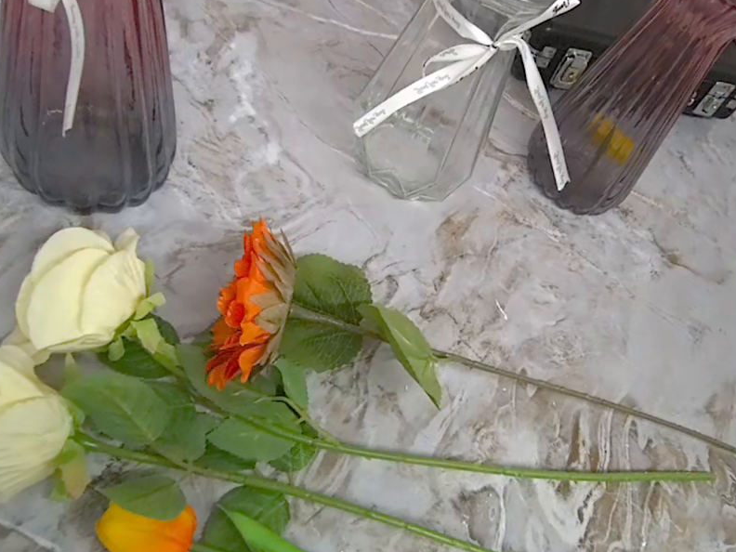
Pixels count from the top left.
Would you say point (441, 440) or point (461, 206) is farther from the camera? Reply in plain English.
It's point (461, 206).

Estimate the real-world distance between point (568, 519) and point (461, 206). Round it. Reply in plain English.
approx 24 centimetres

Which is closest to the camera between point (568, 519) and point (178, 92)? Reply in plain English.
point (568, 519)

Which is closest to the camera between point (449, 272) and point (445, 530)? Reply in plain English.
Point (445, 530), it seems.

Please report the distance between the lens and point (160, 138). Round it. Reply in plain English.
Roughly 39 centimetres.

